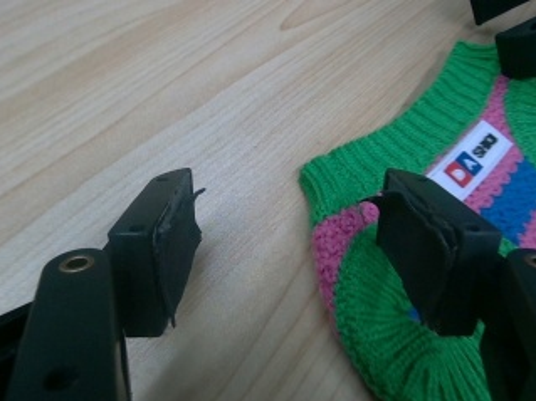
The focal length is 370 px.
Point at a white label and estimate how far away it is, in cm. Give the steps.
Position in the image: (466, 165)
Edges: (455, 145), (486, 176)
Size in pixels = sqrt((486 - 455)^2 + (176 - 145)^2) = 44 px
Physical size ≈ 1.4 cm
Distance from the camera = focal length * physical size / size in pixels = 370 * 1.4 / 44 = 11.8 cm
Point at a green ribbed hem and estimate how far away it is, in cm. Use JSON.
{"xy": [341, 175], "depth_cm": 11.4}
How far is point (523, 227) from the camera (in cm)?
11.2
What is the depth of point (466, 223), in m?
0.069
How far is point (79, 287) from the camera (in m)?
0.062
